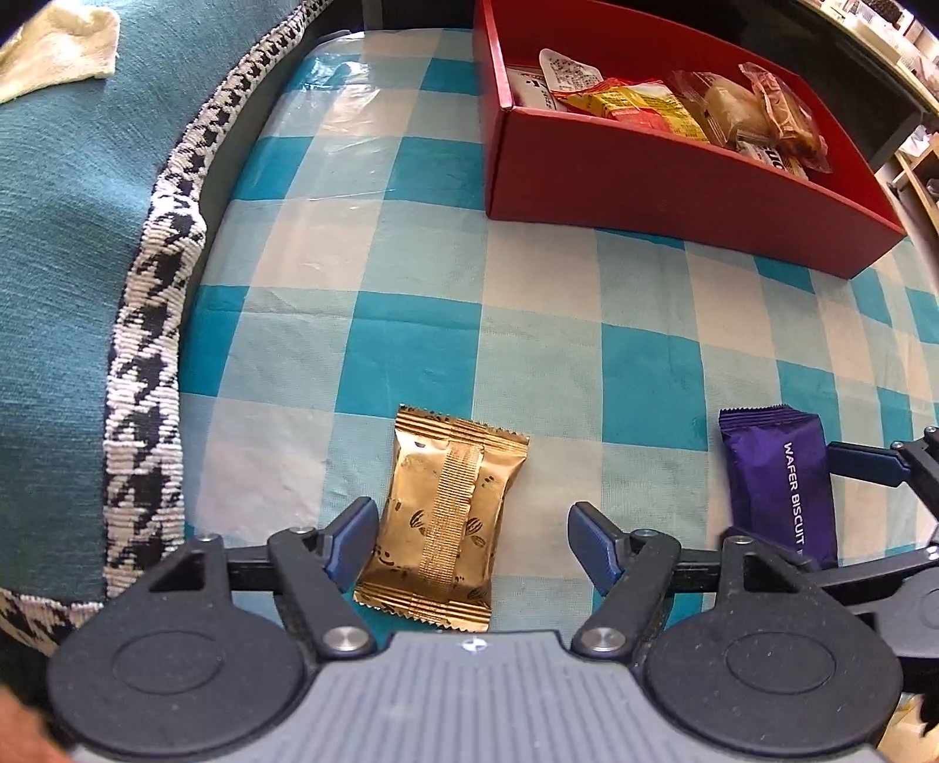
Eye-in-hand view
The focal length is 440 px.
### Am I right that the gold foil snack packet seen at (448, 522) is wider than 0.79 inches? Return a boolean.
True

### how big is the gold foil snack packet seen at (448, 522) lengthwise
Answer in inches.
End to end, the gold foil snack packet seen at (448, 522) spans about 3.0 inches.

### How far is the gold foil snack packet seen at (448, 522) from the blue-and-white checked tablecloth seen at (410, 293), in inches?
In the real scene, the gold foil snack packet seen at (448, 522) and the blue-and-white checked tablecloth seen at (410, 293) are separated by 3.9 inches, point to point.

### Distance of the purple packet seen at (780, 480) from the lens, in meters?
The estimated depth of the purple packet seen at (780, 480) from the camera is 0.158 meters.

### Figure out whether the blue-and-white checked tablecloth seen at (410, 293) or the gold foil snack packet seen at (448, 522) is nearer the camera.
Comparing the gold foil snack packet seen at (448, 522) with the blue-and-white checked tablecloth seen at (410, 293), the nearer to the camera is the gold foil snack packet.

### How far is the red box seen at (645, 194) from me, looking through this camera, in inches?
Relative to the camera, the red box seen at (645, 194) sits at a depth of 6.9 inches.

